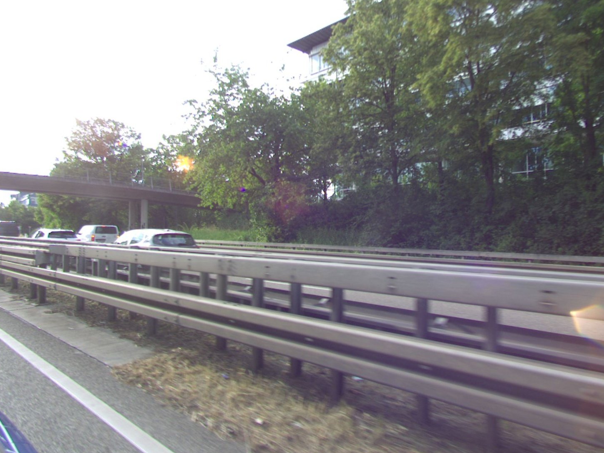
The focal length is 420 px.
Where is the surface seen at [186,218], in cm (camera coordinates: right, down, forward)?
(-1548, -110, 5723)

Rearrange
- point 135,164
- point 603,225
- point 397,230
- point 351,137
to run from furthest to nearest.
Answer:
point 135,164 → point 397,230 → point 351,137 → point 603,225

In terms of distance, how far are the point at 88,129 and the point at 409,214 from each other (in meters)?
44.3

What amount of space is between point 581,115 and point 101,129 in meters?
47.9

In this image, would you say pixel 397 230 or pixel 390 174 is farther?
pixel 390 174

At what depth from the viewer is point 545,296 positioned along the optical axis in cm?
1009

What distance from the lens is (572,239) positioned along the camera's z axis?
13.5m

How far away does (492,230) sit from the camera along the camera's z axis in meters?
15.7

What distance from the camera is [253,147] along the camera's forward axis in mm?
20037

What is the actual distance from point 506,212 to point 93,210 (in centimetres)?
4456

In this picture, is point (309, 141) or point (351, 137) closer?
point (351, 137)

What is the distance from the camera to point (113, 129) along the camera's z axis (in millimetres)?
48721

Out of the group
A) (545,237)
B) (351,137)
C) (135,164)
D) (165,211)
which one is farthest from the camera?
(165,211)

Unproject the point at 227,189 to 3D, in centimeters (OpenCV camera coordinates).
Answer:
(-499, -245, 2857)

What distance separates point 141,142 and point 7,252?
47083mm

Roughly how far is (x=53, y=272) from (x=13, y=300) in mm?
2508

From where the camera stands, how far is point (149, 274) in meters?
7.47

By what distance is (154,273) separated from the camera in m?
7.32

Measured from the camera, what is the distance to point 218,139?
22477 mm

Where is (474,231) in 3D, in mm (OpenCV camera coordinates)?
(7074, 188, 16568)

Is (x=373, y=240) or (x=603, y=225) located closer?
(x=603, y=225)

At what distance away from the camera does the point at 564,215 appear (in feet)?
44.1

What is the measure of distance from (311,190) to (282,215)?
5778 millimetres
